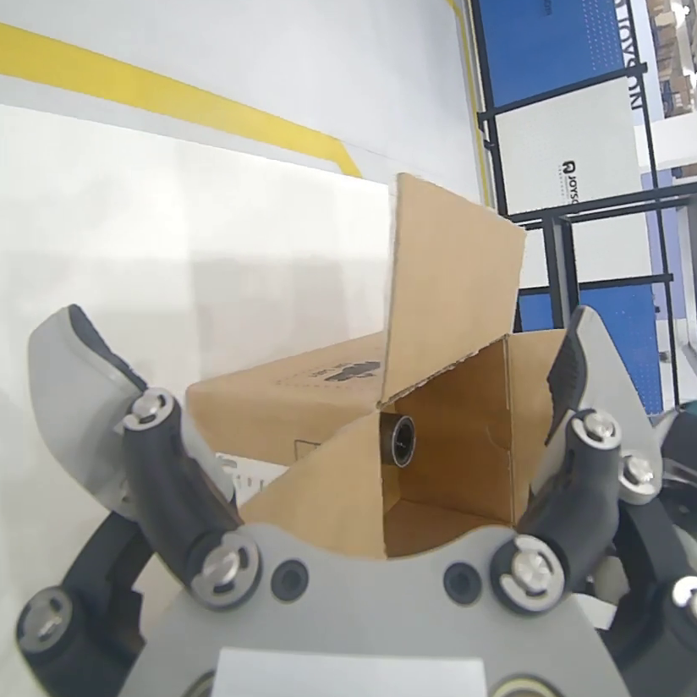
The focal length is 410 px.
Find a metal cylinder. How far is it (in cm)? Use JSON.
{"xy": [396, 429], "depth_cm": 40.0}
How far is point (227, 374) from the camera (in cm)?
32.6
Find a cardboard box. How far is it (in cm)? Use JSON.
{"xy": [448, 364], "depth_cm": 28.6}
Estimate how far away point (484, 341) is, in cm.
35.7
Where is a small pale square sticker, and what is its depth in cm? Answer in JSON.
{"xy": [264, 693], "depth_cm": 4.6}
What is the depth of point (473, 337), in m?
0.33
